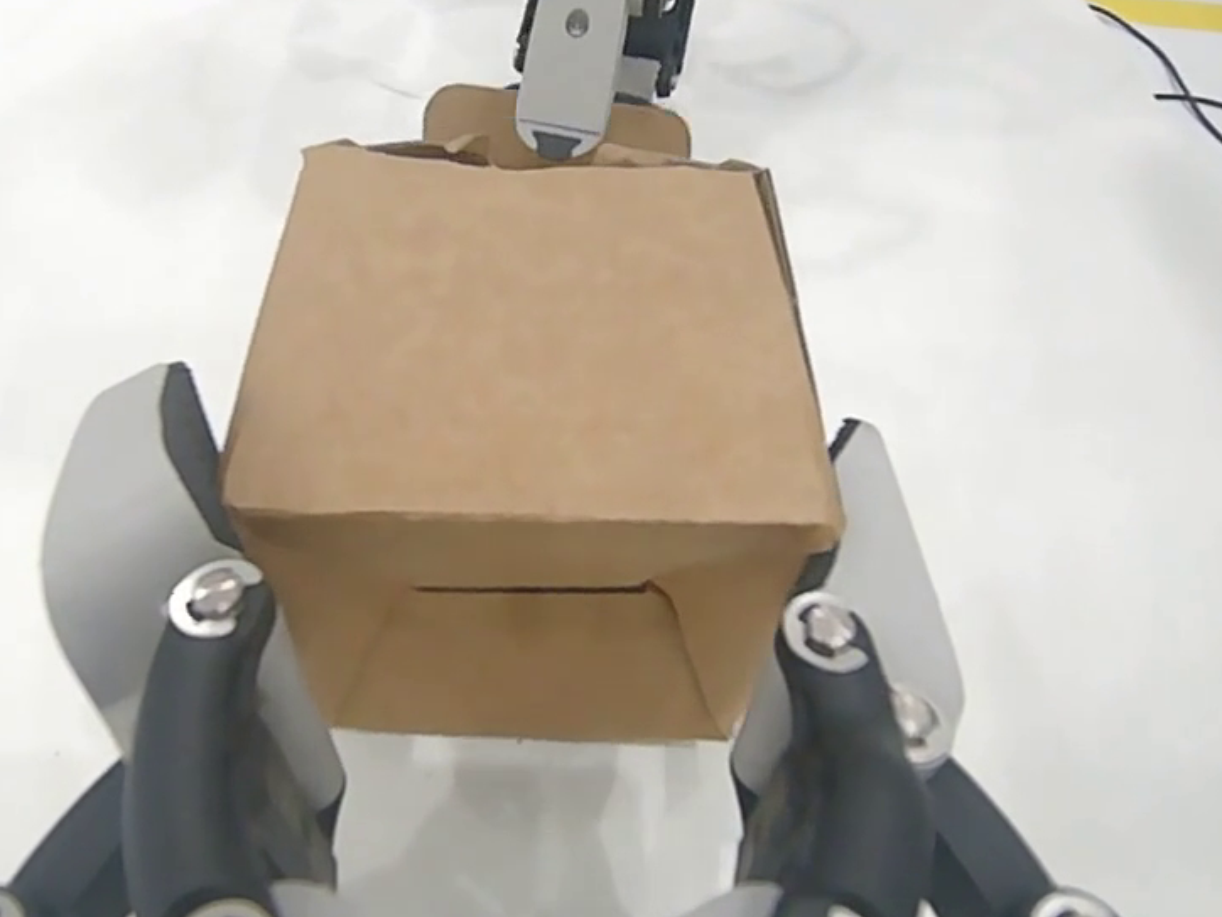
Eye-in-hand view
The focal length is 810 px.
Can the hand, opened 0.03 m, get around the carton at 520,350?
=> No.
